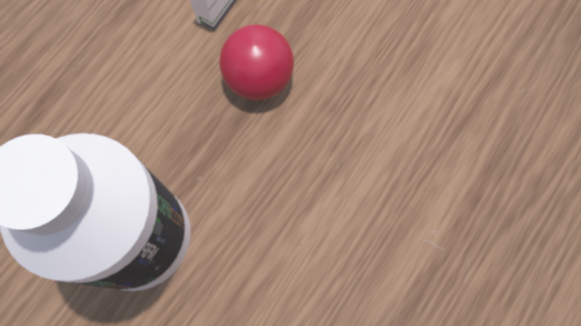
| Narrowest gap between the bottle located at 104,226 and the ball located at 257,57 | 61 millimetres |
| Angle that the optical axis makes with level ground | 74 degrees |
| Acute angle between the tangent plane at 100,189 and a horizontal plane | 57 degrees |
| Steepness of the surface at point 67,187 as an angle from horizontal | 0 degrees |
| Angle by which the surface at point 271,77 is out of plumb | 34 degrees |
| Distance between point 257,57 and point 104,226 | 118 millimetres |
